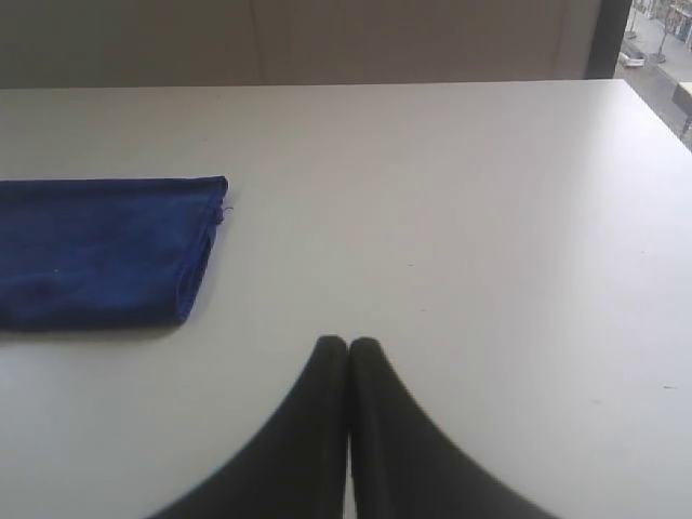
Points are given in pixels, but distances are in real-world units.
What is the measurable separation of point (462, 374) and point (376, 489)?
0.253 metres

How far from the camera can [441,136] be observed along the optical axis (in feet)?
1.819

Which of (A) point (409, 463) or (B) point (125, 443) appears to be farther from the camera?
(B) point (125, 443)

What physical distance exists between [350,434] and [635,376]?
0.260 m

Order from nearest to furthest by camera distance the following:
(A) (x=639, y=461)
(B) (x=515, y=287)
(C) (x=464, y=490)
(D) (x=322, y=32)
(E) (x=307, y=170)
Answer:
(C) (x=464, y=490), (A) (x=639, y=461), (B) (x=515, y=287), (E) (x=307, y=170), (D) (x=322, y=32)

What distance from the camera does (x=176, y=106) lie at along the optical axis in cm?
65.0

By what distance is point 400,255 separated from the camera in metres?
0.396

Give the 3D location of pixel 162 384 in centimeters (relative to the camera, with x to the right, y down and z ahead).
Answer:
(-10.5, 8.5, 30.9)

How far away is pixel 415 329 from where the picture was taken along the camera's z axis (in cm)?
33.5

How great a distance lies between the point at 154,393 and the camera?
304 millimetres

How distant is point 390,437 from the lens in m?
0.077

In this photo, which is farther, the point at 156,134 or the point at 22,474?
the point at 156,134

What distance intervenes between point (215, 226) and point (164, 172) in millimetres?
125

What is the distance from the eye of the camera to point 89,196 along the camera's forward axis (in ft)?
1.498

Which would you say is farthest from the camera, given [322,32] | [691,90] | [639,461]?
[322,32]

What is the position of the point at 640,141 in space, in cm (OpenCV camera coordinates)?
(29.0, -9.4, 52.9)

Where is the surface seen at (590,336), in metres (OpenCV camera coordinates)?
(0.149, 0.061, 0.325)

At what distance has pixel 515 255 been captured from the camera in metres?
0.391

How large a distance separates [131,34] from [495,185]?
65.6 cm

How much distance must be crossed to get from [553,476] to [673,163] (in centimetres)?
35.7

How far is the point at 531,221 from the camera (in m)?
0.426

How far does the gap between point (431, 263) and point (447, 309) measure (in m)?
0.049
